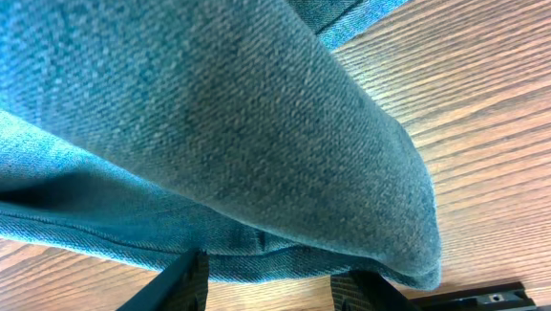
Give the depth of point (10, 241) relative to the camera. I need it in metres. 0.224 metres
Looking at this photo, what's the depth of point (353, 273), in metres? 0.076 metres
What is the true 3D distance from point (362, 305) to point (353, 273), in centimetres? 0.8 centimetres
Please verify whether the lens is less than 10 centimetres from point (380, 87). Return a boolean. False
